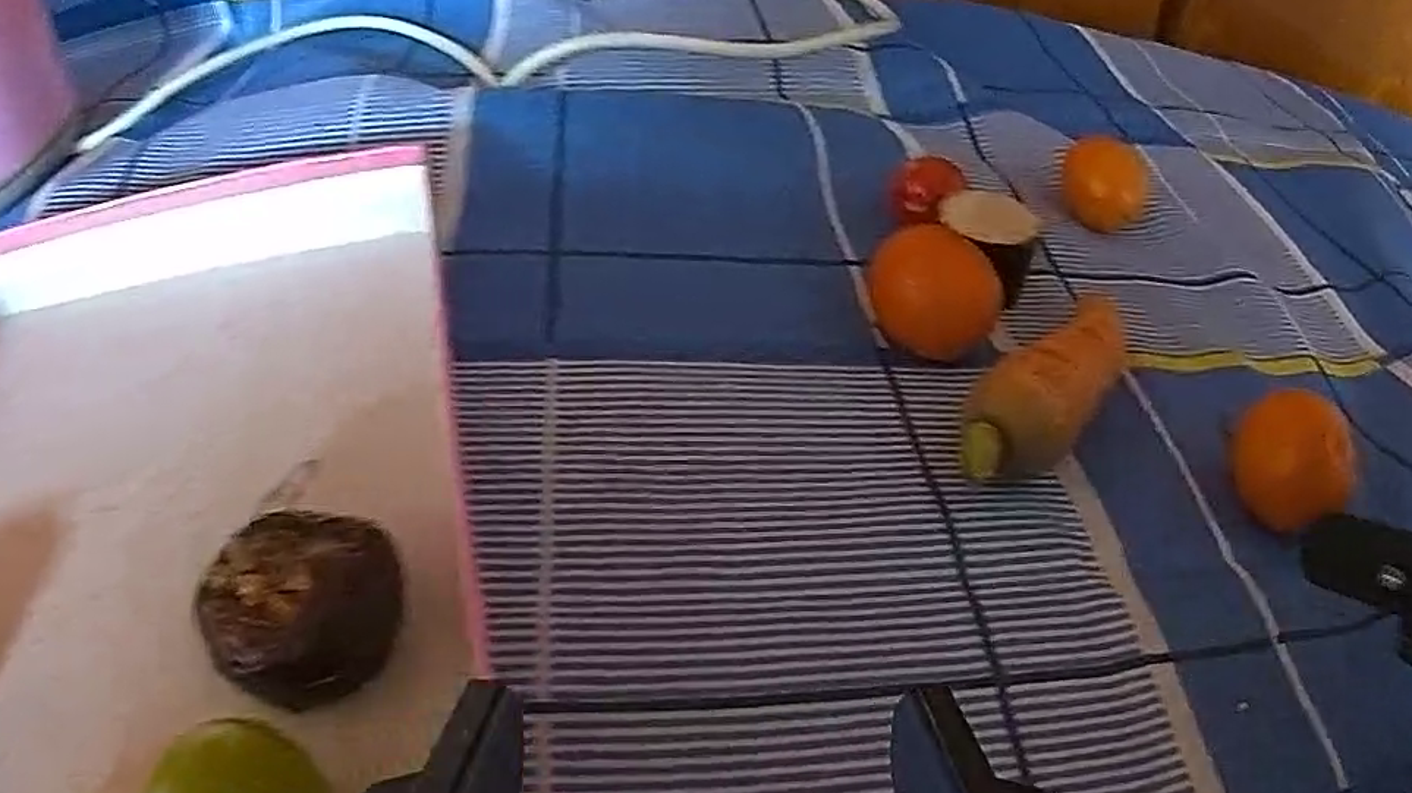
**To reach the pink-rimmed tray @ [79, 399], which way would the orange @ [934, 293] need to slide across the image, right or left?**
left

**Is the orange @ [934, 293] narrow enough to grasp if the fingers open to 2cm?**
no

